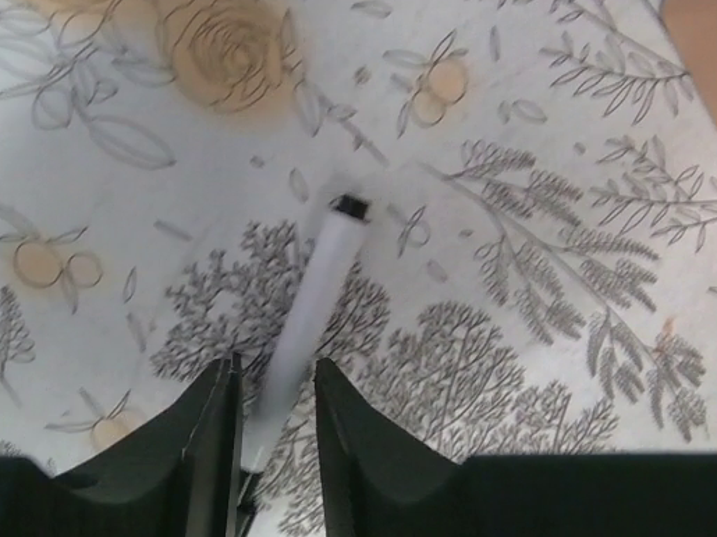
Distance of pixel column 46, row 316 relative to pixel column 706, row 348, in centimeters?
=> Estimated: 17.5 centimeters.
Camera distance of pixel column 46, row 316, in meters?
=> It's 0.137 meters away.
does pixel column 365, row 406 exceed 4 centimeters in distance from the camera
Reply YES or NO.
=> YES
